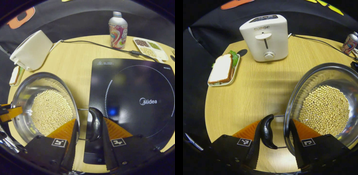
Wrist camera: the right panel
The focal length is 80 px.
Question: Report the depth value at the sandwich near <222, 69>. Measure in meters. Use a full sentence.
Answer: The sandwich near <222, 69> has a depth from the camera of 0.232 m.

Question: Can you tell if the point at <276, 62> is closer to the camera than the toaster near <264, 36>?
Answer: No.

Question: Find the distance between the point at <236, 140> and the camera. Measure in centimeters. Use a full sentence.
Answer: The point at <236, 140> is at a depth of 6.3 cm.

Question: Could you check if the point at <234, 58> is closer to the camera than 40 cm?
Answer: Yes.

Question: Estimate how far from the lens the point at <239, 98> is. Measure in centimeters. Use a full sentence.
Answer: The camera sees the point at <239, 98> at a depth of 21.8 cm.

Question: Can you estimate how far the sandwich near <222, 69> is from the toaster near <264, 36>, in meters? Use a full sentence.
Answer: The 3D distance between the toaster near <264, 36> and the sandwich near <222, 69> comes to 0.188 m.

